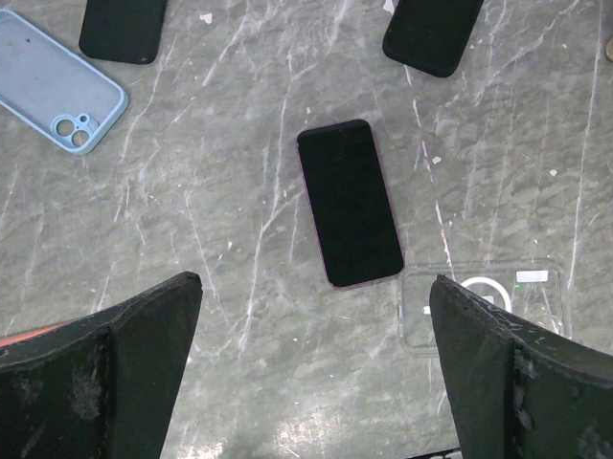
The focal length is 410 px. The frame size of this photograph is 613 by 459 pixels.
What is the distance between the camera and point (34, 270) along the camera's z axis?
378 millimetres

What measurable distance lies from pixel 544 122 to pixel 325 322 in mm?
283

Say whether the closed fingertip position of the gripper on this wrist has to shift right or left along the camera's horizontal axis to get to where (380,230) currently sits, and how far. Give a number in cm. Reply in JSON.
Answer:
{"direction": "right", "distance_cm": 6.4}

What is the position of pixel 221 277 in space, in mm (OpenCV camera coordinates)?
(-75, 43, 373)

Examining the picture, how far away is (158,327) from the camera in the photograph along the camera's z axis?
0.116 metres

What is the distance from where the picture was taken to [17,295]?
37.6cm

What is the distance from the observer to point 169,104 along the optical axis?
395 millimetres

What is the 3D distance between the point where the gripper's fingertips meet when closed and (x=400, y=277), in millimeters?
236

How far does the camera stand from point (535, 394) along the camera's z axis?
0.069 metres

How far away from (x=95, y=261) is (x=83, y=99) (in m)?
0.152

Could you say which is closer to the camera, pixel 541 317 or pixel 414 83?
pixel 541 317

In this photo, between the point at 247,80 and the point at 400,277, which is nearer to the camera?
the point at 400,277

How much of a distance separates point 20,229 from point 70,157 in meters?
0.077

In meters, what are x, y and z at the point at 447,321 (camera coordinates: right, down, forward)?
(0.042, 0.028, 0.121)

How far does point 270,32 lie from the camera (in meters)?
0.402

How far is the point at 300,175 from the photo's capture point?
383mm

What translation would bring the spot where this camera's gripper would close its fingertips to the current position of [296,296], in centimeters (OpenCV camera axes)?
(-1.1, 4.2, 22.0)

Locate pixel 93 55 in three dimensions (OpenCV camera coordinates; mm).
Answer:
(-200, -163, 399)

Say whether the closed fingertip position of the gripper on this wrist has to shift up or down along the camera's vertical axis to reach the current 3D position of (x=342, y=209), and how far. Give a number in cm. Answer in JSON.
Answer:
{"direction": "up", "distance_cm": 3.6}

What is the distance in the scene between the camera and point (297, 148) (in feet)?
1.264

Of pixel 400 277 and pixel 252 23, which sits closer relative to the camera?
pixel 400 277

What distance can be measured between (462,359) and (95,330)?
3.54 inches

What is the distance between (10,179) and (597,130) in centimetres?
55.3

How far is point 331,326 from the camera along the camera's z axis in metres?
0.365

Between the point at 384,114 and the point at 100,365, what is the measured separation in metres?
0.351
